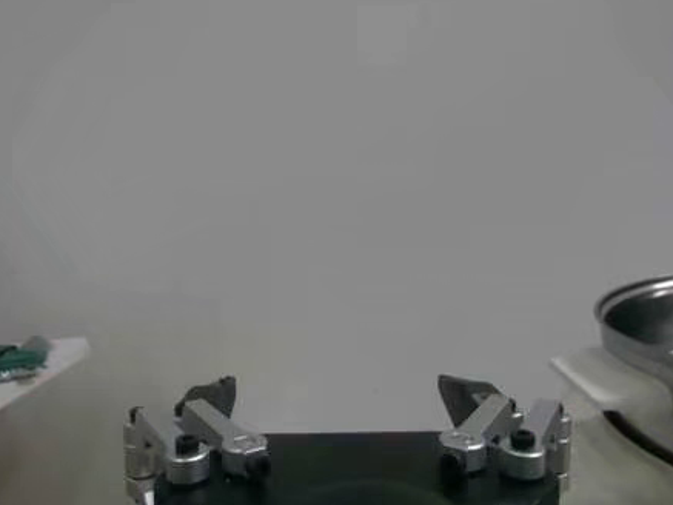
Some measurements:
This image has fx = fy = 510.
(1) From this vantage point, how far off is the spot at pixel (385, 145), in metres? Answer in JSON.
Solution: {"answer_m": 0.639}
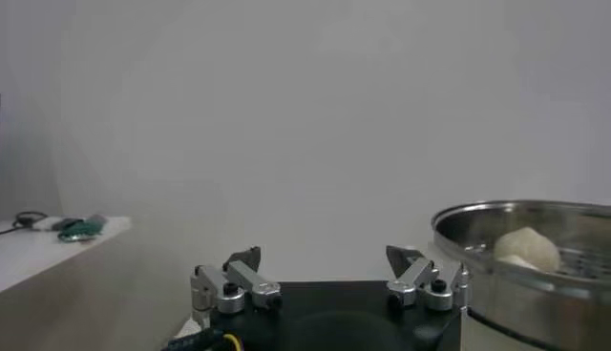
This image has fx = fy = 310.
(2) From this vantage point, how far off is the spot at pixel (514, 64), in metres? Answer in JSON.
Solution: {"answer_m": 0.613}
